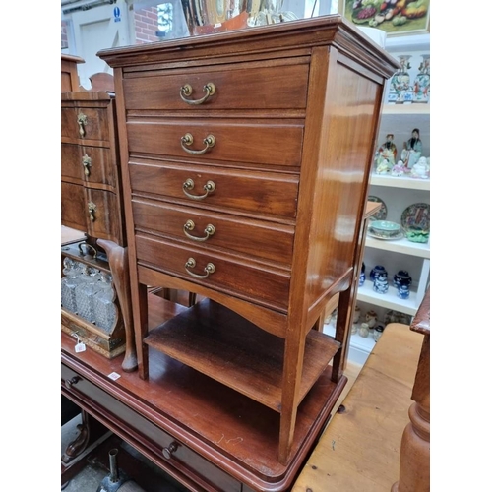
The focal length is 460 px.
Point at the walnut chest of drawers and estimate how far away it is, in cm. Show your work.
Location: (248, 197)
Edges: (256, 28), (279, 461)
Apparent size = √((279 − 256)² + (461 − 28)²) = 434 px
Actual size ≈ 95.0 cm
Distance = focal length × actual size / apparent size = 460 × 95.0 / 434 = 100.7 cm
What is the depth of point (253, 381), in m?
1.11
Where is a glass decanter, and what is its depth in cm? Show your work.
Location: (105, 303)
Edges: (105, 273), (105, 331)
Apparent size = 331 − 273 = 58 px
Actual size ≈ 17.3 cm
Distance = focal length × actual size / apparent size = 460 × 17.3 / 58 = 137.2 cm
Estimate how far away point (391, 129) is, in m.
1.90
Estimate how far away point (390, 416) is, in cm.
122.4
